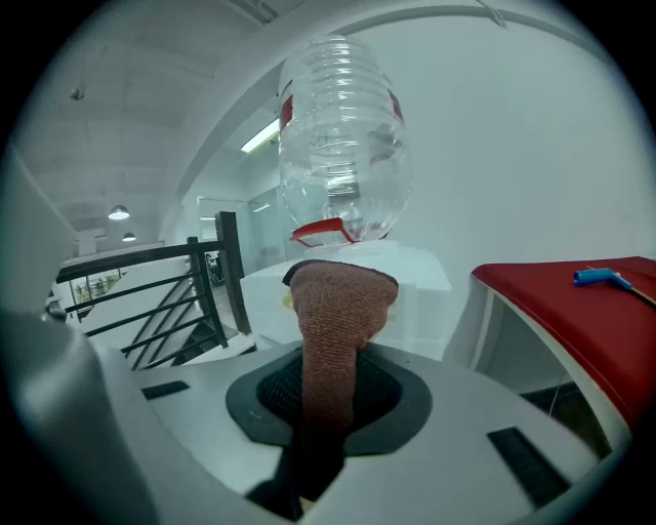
Checking: how far is the spot at (447, 190) from my camera right now? Round it.
The depth is 16 inches.
Of the spot at (463, 184) and the spot at (309, 276), which one is farther from the camera?
Looks like the spot at (463, 184).
Could you figure out which of the spot at (463, 270) and the spot at (320, 404) is farther away?
The spot at (463, 270).
Distance of the spot at (371, 299) from the lens? Round it.
The camera is 3 inches from the spot at (371, 299).
From the viewpoint of this shot, is the spot at (264, 356) under 2 inches away? Write 1 for yes and 0 for no.
0
